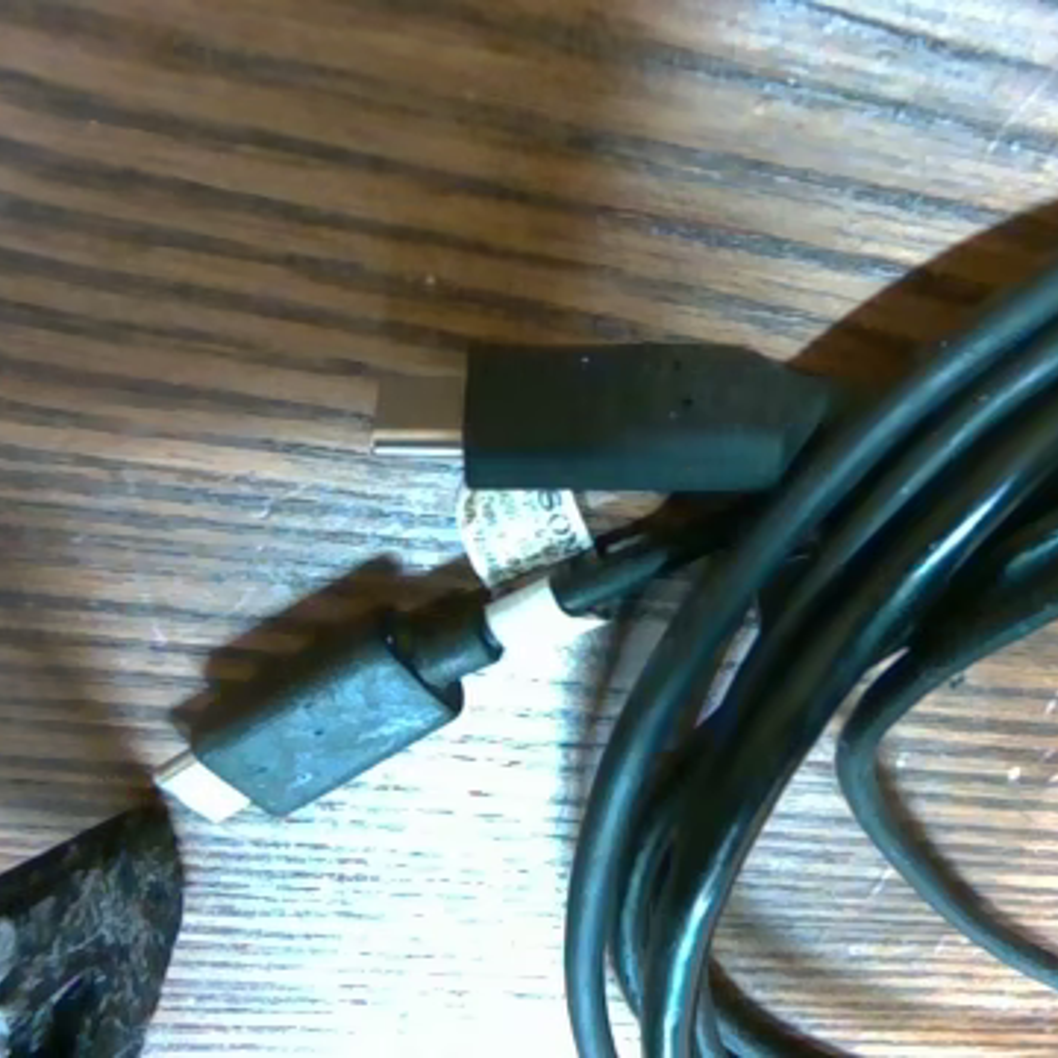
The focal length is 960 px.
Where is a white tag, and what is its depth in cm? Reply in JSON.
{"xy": [521, 527], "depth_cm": 8.2}
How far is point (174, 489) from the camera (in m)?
0.077
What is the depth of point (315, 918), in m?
0.103
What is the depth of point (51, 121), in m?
0.064
